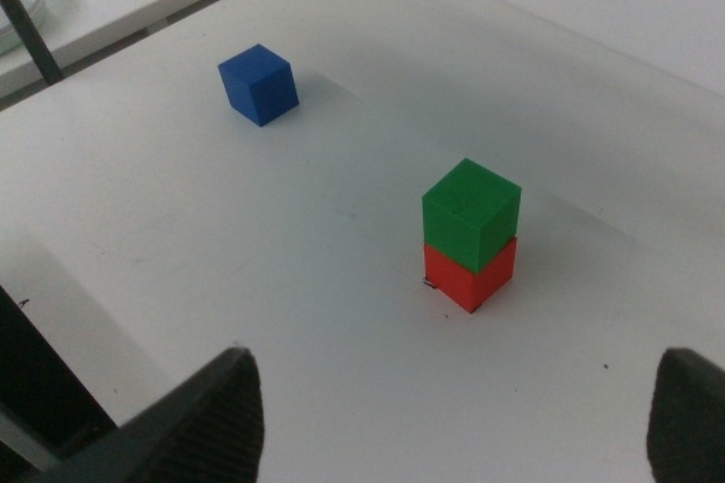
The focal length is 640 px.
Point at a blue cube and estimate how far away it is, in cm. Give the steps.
Position in the image: (256, 73)
Edges: (242, 52), (277, 117)
Size in the image = √((277 - 242)² + (117 - 52)²) = 74 px
Actual size ≈ 6.9 cm
Distance = focal length × actual size / size in the image = 640 × 6.9 / 74 = 59.7 cm
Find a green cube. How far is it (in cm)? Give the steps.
Position in the image: (470, 205)
Edges: (445, 253), (495, 174)
Size in the image = √((495 - 445)² + (253 - 174)²) = 93 px
Actual size ≈ 6.6 cm
Distance = focal length × actual size / size in the image = 640 × 6.6 / 93 = 45.4 cm
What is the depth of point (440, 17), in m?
0.736
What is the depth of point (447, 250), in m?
0.459
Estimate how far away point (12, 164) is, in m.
0.617
